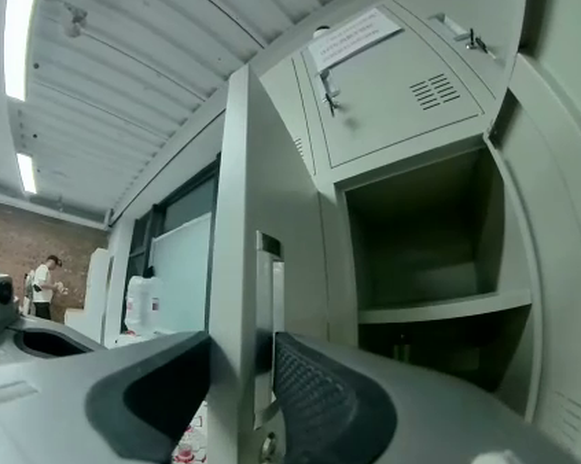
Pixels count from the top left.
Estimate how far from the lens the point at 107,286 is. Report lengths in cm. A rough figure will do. I'd say 260 cm.
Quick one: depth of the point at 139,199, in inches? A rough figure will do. 103 in or so.
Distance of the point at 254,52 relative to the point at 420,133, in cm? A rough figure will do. They're about 161 cm apart.
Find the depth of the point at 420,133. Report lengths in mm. The camera is 283 mm from the point at 420,133.
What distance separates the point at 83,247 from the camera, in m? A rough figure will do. Roughly 2.87 m.
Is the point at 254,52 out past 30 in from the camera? Yep.
